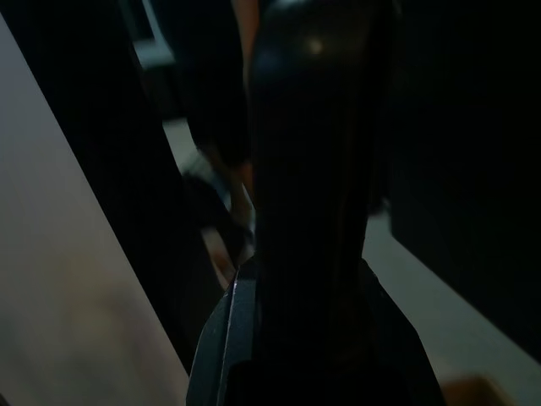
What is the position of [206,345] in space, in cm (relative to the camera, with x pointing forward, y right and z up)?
(6.9, -1.3, -3.0)

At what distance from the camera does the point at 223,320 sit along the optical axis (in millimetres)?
72

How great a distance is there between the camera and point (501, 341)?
0.886 metres

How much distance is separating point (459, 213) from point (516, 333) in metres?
0.322

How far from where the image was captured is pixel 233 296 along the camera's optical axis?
0.075m

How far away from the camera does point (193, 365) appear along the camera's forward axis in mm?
65

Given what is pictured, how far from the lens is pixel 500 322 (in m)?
0.891

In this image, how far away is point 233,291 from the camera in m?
0.077

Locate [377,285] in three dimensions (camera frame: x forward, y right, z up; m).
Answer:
(0.082, 0.025, -0.021)

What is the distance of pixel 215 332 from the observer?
0.232ft

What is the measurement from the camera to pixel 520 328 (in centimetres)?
83.8

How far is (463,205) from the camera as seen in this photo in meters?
0.886

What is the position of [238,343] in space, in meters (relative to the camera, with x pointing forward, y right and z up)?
(0.066, -0.006, -0.028)
